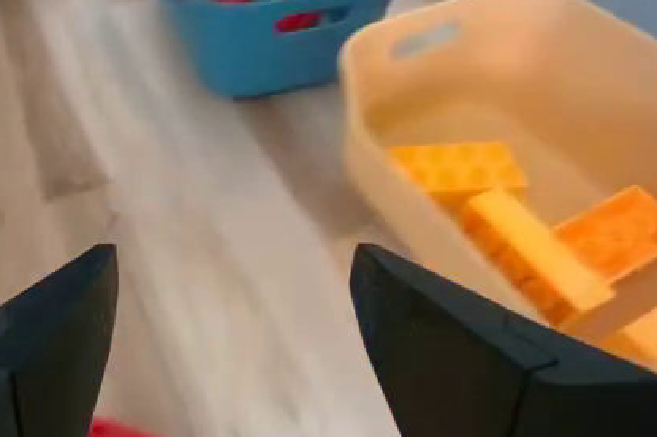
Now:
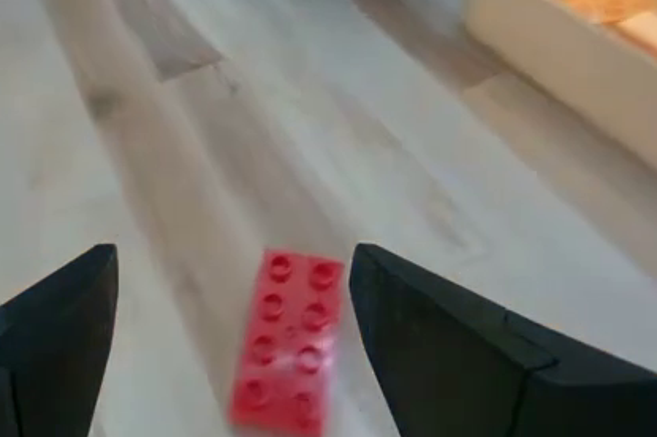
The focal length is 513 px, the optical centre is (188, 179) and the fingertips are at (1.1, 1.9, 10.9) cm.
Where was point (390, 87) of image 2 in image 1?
[265, 231]
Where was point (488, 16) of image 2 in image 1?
[352, 177]
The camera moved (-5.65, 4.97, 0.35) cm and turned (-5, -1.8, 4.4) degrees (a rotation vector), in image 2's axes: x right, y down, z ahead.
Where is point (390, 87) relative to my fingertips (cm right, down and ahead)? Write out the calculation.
Same point in image 1: (265, 231)
Lens distortion: small
Corrected for the turn = (265, 231) rotated by (5, 1.8, -4.4) degrees = (283, 180)
Shift in x = 283 - 390 = -107 px
Pixels from centre = 283 - 188 = 95 px
Depth = (focal length * move right - pixels from centre * move ahead) / shift = (513 * (-5.65) - 95 * 0.35) / (-107) = (-2898.45 - 33.25) / (-107) = -2931.7 / (-107) = 27.4 cm
Right of the camera = (x - centre x) * depth / focal length = (390 - 188) * 27.4 / 513 = 10.8 cm
Down from the camera = (y - centre y) * depth / focal length = (87 - 179) * 27.4 / 513 = -4.9 cm
From the fingertips = (right, down, depth) - fingertips = (10.8, -4.9, 27.4) - (1.1, 1.9, 10.9) = (9.7, -6.8, 16.5) cm
Between the fingers? no
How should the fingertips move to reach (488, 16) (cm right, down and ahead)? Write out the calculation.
Same point in image 1: (352, 177)
Lens distortion: small
Corrected for the turn = (352, 177) rotated by (5, 1.8, -4.4) degrees = (368, 118)
Shift in x = 368 - 488 = -120 px
Pixels from centre = 368 - 188 = 180 px
Depth = (focal length * move right - pixels from centre * move ahead) / shift = (513 * (-5.65) - 180 * 0.35) / (-120) = (-2898.45 - 63) / (-120) = -2961.45 / (-120) = 24.7 cm
Right of the camera: about 14.6 cm
Down from the camera: about -7.9 cm
From the fingertips = (right, down, depth) - fingertips = (14.6, -7.9, 24.7) - (1.1, 1.9, 10.9) = (13.5, -9.8, 13.8) cm
Between the fingers? no
